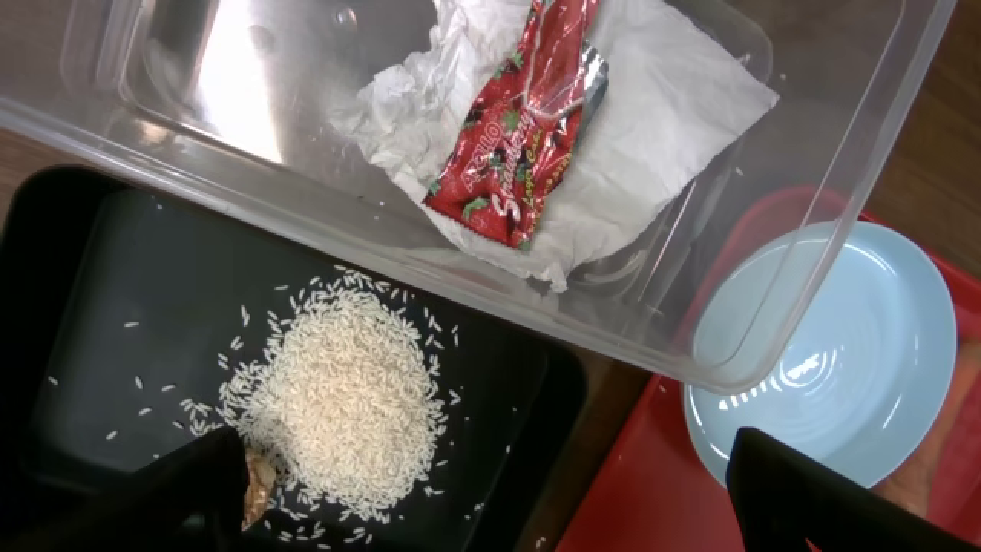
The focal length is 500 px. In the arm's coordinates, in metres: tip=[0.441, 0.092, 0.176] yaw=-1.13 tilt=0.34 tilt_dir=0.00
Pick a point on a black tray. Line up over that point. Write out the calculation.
Black tray: at (92, 308)
Going straight down, the gripper lands at: (440, 288)
Offset right in the picture ≈ -0.177 m
Offset up in the picture ≈ -0.007 m
Picture right, in the arm's axes = (cos(yaw), sin(yaw)) = (cos(-1.13), sin(-1.13)) = (0.427, -0.904)
Picture up, in the arm's axes = (-sin(yaw), cos(yaw)) = (0.904, 0.427)
Move = offset right × picture right + offset up × picture up = -0.177 × (0.427, -0.904) + (-0.007) × (0.904, 0.427) = (-0.082, 0.157) m
Target = tip + move = (0.441, 0.092) + (-0.082, 0.157) = (0.359, 0.249) m
Distance to move = √((-0.082)² + 0.157²) = 0.177 m
Lined up before the move (within 0.02 m)? 0.177 ≥ 0.02, so no
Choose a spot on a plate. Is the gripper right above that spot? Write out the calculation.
Plate: at (828, 353)
Going straight down, the gripper lands at: (440, 288)
Offset right in the picture ≈ 0.250 m
Offset up in the picture ≈ -0.048 m
Picture right, in the arm's axes = (cos(yaw), sin(yaw)) = (cos(-1.13), sin(-1.13)) = (0.427, -0.904)
Picture up, in the arm's axes = (-sin(yaw), cos(yaw)) = (0.904, 0.427)
Move = offset right × picture right + offset up × picture up = 0.250 × (0.427, -0.904) + (-0.048) × (0.904, 0.427) = (0.063, -0.246) m
Target = tip + move = (0.441, 0.092) + (0.063, -0.246) = (0.504, -0.154) m
Distance to move = √(0.063² + (-0.246)²) = 0.254 m
Lined up (within 0.02 m)? 0.254 ≥ 0.02, so no
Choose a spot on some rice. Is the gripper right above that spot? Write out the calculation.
Rice: at (345, 405)
Going straight down, the gripper lands at: (440, 288)
Offset right in the picture ≈ -0.053 m
Offset up in the picture ≈ -0.066 m
Picture right, in the arm's axes = (cos(yaw), sin(yaw)) = (cos(-1.13), sin(-1.13)) = (0.427, -0.904)
Picture up, in the arm's axes = (-sin(yaw), cos(yaw)) = (0.904, 0.427)
Move = offset right × picture right + offset up × picture up = -0.053 × (0.427, -0.904) + (-0.066) × (0.904, 0.427) = (-0.082, 0.020) m
Target = tip + move = (0.441, 0.092) + (-0.082, 0.020) = (0.359, 0.112) m
Distance to move = √((-0.082)² + 0.020²) = 0.084 m
Lined up (within 0.02 m)? 0.084 ≥ 0.02, so no
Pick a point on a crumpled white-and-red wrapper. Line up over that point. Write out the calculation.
Crumpled white-and-red wrapper: at (521, 129)
Going straight down, the gripper lands at: (440, 288)
Offset right in the picture ≈ 0.038 m
Offset up in the picture ≈ 0.081 m
Picture right, in the arm's axes = (cos(yaw), sin(yaw)) = (cos(-1.13), sin(-1.13)) = (0.427, -0.904)
Picture up, in the arm's axes = (-sin(yaw), cos(yaw)) = (0.904, 0.427)
Move = offset right × picture right + offset up × picture up = 0.038 × (0.427, -0.904) + 0.081 × (0.904, 0.427) = (0.089, 0.000) m
Target = tip + move = (0.441, 0.092) + (0.089, 0.000) = (0.530, 0.092) m
Distance to move = √(0.089² + 0.000²) = 0.089 m
Lined up before the move (within 0.02 m)? 0.089 ≥ 0.02, so no
